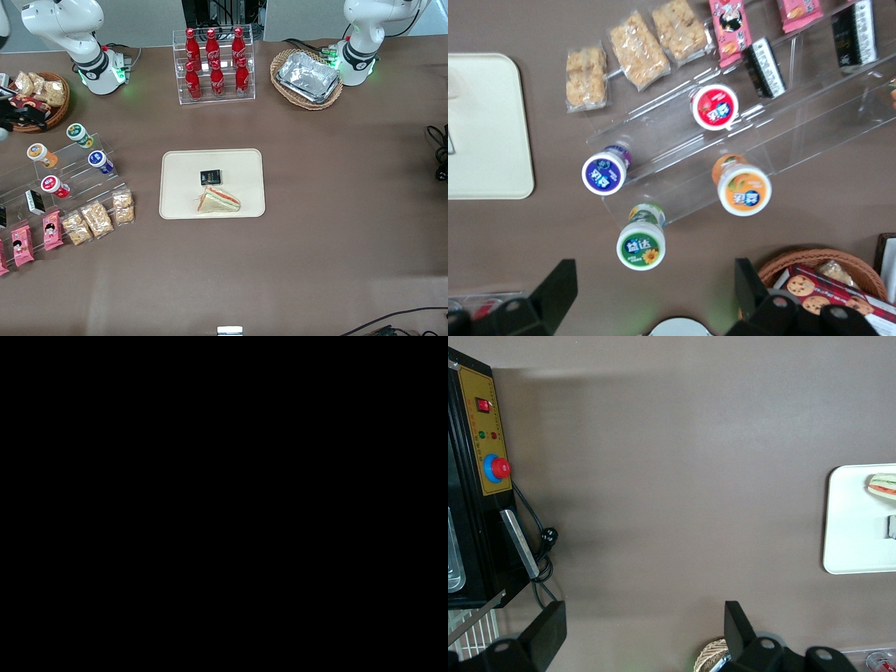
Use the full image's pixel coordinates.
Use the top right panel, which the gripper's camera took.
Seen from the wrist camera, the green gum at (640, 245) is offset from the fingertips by 1.2 in left.
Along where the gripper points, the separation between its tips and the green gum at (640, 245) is 5.5 in.
